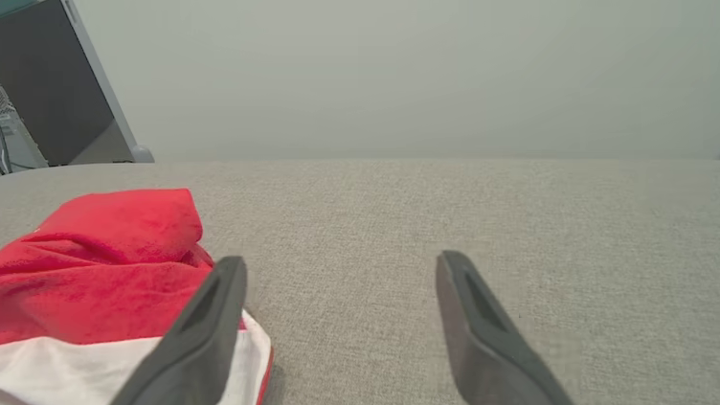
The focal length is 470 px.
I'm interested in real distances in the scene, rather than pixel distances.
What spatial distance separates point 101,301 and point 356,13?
1.671 feet

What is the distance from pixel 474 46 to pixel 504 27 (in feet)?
0.13

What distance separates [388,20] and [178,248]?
1.510 ft

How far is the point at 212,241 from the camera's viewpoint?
1.079 ft

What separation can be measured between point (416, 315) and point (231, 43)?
0.53m

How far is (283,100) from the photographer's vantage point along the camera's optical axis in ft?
2.25

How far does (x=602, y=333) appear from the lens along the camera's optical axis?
231mm

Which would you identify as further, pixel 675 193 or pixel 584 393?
pixel 675 193

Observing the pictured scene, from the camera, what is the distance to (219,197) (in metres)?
0.39

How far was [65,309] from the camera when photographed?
16.5 centimetres

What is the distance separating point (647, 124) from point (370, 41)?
36.0 cm

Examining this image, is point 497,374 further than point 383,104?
No

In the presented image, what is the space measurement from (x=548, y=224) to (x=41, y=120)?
1.26m

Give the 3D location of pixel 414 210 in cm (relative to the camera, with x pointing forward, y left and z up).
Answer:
(33.6, -3.8, -0.5)

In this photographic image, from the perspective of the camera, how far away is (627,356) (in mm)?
219

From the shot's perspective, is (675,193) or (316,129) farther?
(316,129)

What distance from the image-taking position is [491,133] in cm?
64.9

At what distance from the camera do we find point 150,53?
68.3 cm

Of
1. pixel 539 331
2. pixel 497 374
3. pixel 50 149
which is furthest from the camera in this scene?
pixel 50 149

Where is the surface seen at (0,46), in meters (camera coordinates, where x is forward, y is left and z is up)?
(1.012, 0.825, 0.358)

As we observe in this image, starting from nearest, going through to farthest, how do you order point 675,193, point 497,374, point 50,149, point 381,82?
1. point 497,374
2. point 675,193
3. point 381,82
4. point 50,149

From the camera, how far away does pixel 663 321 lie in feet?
0.77

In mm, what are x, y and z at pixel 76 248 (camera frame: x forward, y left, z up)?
(182, 113, -18)
